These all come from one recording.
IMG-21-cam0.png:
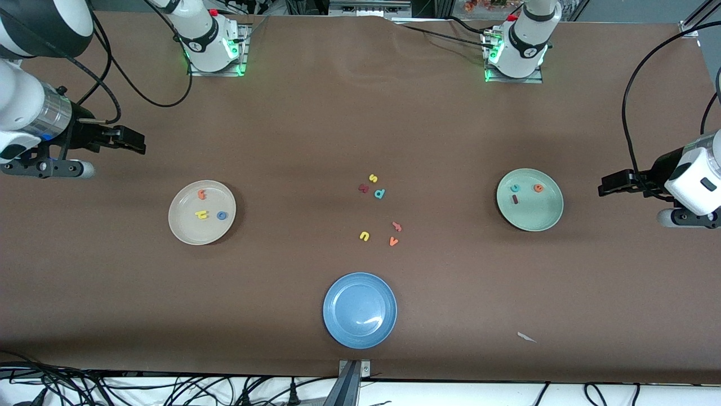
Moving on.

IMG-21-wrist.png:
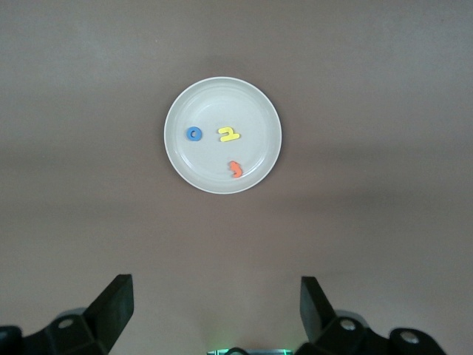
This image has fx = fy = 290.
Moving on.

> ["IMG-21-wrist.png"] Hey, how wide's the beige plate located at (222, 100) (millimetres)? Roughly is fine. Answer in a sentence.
For the beige plate located at (222, 100), the width is 200 millimeters.
